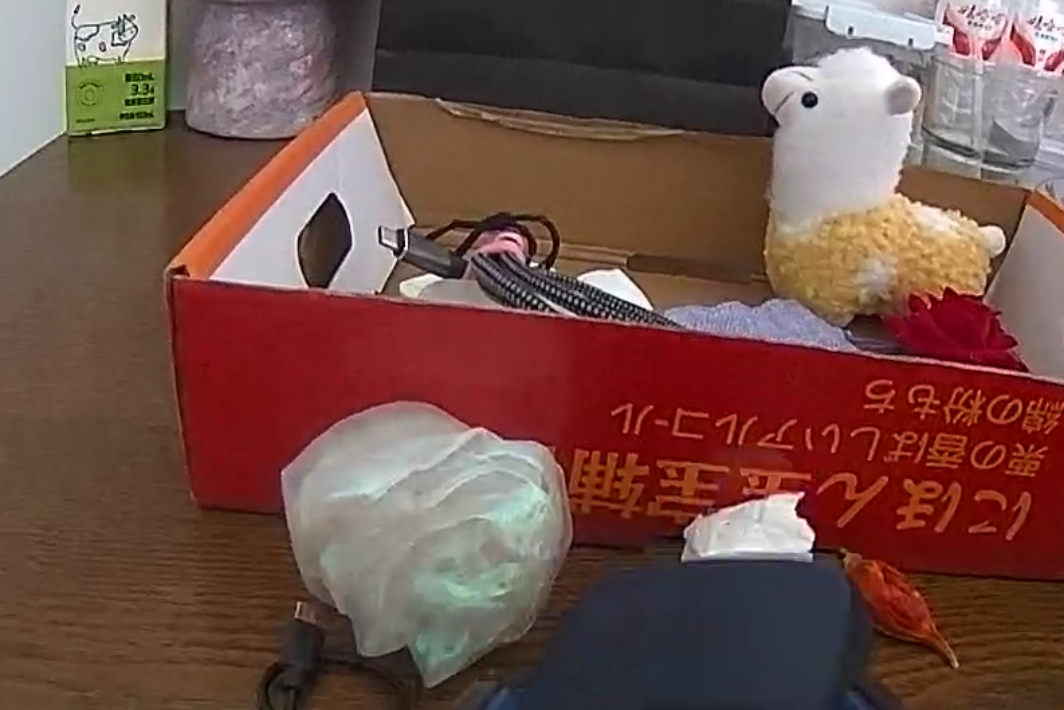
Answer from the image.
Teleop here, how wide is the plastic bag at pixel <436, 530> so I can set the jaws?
about 63mm

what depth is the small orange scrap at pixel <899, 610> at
about 262mm

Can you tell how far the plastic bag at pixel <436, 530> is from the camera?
about 205mm

